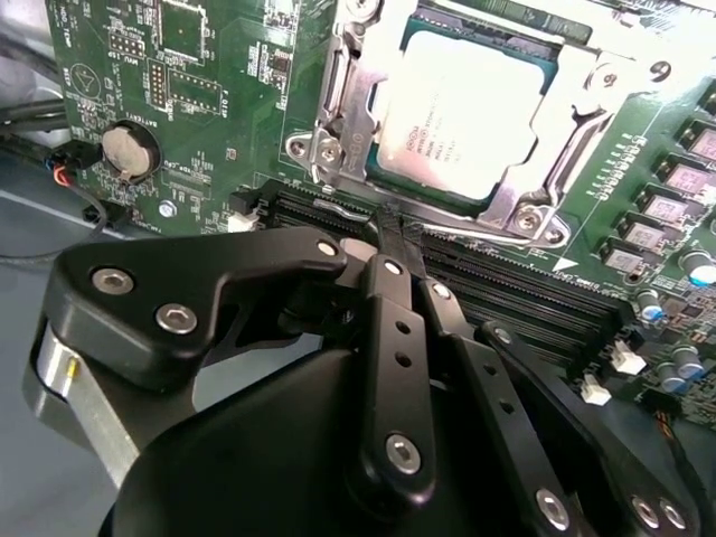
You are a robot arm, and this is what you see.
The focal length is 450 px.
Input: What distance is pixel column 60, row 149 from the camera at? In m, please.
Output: 0.171 m
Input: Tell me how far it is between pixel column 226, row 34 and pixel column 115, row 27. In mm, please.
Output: 41 mm
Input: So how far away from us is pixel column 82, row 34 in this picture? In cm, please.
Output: 15.3 cm
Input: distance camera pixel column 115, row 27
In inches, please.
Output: 5.8 in
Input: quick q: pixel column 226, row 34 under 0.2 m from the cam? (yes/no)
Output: Yes
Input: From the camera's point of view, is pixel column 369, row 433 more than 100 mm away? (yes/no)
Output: No
